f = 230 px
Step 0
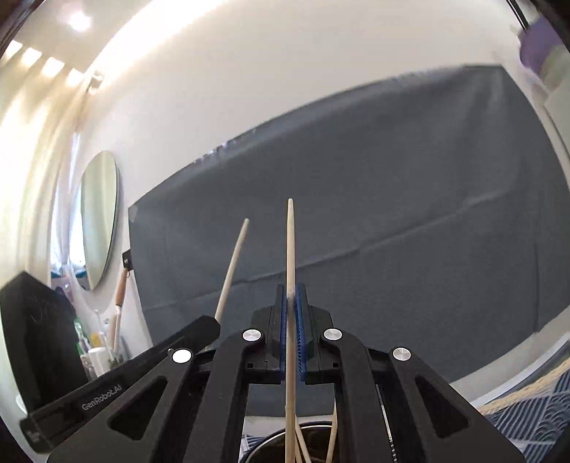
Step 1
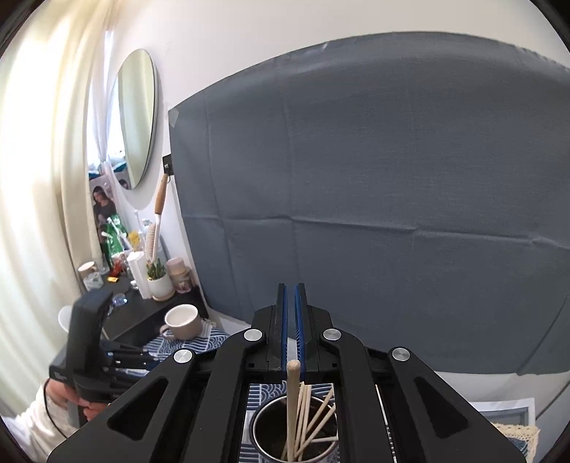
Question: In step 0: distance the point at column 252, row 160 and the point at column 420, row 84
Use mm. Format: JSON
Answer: {"estimate_mm": 390}

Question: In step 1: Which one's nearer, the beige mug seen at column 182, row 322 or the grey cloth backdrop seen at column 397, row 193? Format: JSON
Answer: {"estimate": "grey cloth backdrop"}

